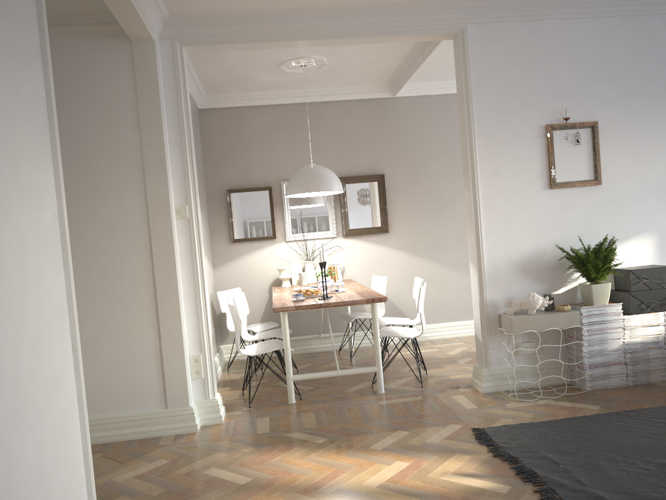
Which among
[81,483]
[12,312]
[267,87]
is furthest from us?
[267,87]

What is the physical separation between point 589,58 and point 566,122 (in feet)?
1.67

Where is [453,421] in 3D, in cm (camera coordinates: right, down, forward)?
(76, 109, 365)

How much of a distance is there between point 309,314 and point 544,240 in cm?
278

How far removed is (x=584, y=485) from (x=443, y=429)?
3.31 ft

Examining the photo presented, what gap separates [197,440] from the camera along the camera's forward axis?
12.1ft

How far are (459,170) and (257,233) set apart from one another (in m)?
2.31

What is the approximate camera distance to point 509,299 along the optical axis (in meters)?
4.25

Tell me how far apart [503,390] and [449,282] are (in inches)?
90.8

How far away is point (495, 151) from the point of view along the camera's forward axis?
13.8ft

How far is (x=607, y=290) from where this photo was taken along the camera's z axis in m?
4.06

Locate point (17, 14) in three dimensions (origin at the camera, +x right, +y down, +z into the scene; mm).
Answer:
(-886, -663, 1636)

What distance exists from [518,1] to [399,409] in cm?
299

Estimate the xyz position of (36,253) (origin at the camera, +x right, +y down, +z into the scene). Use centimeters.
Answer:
(-82, 1, 161)

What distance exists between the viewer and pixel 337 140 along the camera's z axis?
6.23 metres

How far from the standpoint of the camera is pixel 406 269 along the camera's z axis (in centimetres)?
634

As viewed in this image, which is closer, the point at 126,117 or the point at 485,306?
the point at 126,117

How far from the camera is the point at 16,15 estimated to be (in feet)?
5.33

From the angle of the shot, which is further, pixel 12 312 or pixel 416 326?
pixel 416 326

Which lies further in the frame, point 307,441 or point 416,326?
point 416,326

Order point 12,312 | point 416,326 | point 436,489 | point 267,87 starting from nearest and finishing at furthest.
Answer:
point 12,312 < point 436,489 < point 267,87 < point 416,326

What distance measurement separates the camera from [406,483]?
2.82 metres

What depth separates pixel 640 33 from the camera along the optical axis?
14.2 ft
